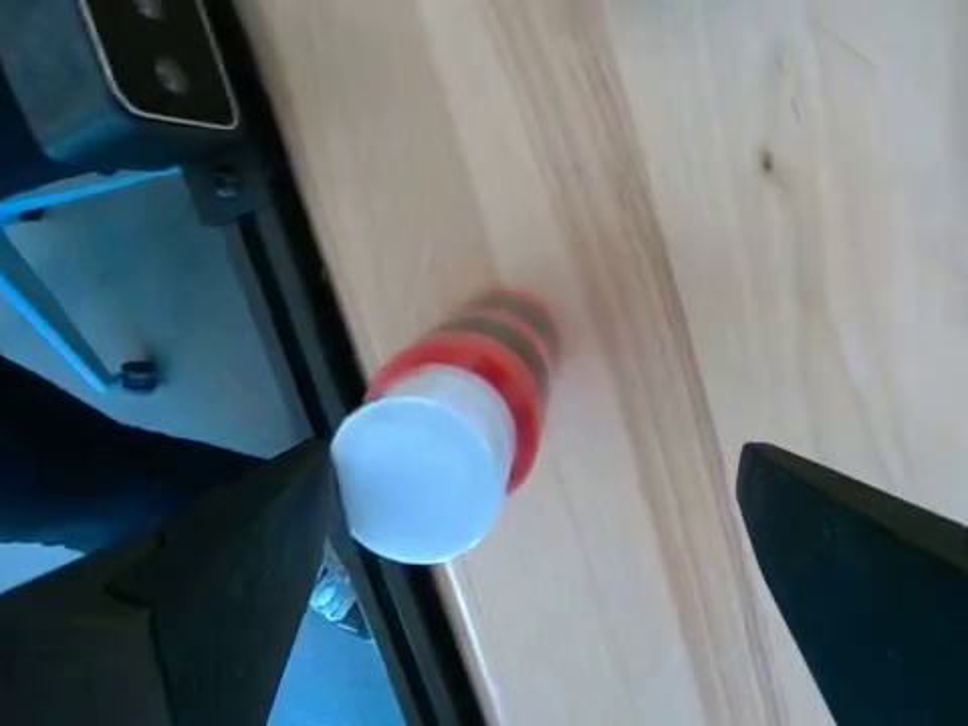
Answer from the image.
Q: For a straight-on approach to the red bottle at (446, 434), what lateral and vertical repositioning does the gripper need first in millimetres?
A: left by 15mm and up by 12mm
